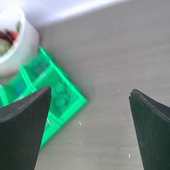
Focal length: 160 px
To center on the tray @ x=78, y=101, the arm must translate left.
